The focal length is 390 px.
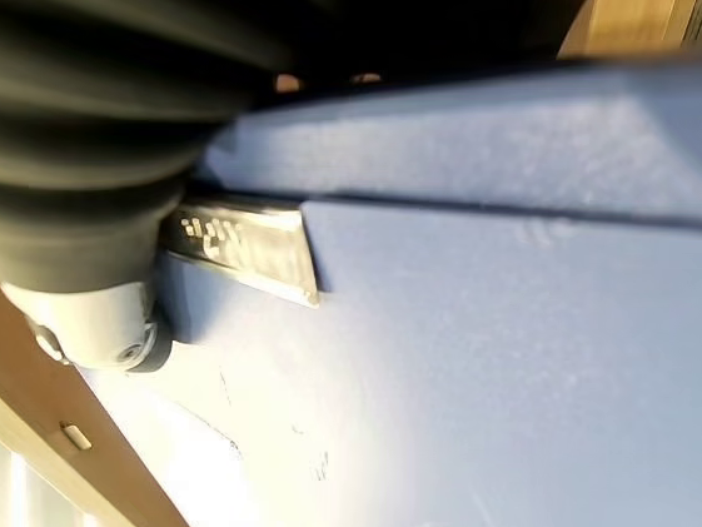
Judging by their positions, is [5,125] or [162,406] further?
[162,406]

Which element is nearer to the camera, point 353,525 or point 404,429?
point 404,429

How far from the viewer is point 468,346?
0.070 metres

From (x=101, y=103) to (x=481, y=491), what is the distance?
10.0 cm

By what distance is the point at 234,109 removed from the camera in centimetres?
7.7

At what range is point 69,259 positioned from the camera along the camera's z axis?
3.60 inches

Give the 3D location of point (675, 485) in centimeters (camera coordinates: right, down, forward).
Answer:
(6.0, 4.1, 7.4)

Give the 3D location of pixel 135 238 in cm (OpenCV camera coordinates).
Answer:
(-5.3, -0.6, 9.5)

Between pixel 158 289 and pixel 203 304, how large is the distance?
1.6 centimetres

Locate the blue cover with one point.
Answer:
[513, 372]

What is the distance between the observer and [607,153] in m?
0.048

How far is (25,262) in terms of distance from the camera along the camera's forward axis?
0.290 ft

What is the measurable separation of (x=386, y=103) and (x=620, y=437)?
0.252 ft

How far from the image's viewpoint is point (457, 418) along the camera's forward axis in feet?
0.253

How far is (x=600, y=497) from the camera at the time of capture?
0.077 m

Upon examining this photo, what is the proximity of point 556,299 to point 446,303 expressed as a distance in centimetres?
2.1

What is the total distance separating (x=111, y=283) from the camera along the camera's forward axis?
103 mm

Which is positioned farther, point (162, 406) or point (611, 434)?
point (162, 406)
